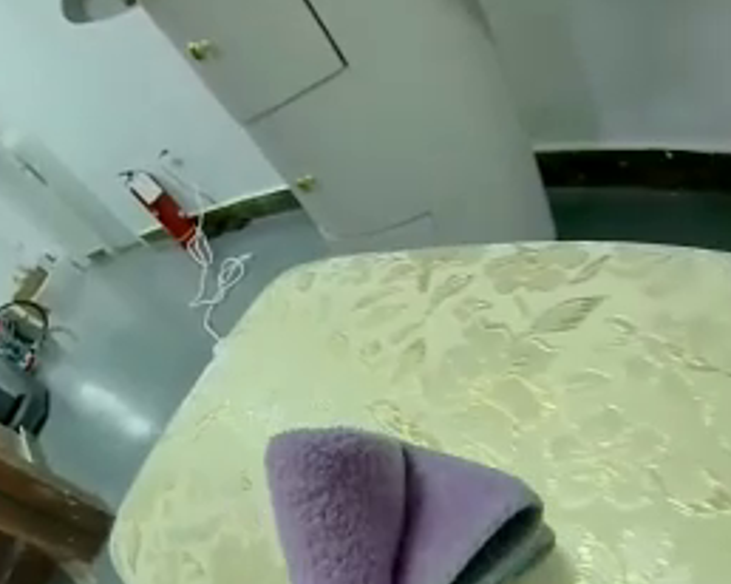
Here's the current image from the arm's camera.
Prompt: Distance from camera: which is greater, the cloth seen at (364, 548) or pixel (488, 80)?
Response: pixel (488, 80)

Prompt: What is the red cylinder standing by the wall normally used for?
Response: It looks like a fire extinguisher, which is normally used for putting out fires.

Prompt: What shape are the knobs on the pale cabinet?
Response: The knobs are small and rounded.

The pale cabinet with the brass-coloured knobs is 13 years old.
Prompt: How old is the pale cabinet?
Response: The pale cabinet is 13 years old.

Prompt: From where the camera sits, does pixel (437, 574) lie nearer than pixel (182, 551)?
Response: yep

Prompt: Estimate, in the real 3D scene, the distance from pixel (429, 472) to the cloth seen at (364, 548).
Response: around 25 millimeters

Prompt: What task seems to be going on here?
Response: A folded towel seems to be getting handled or folded on a padded surface.

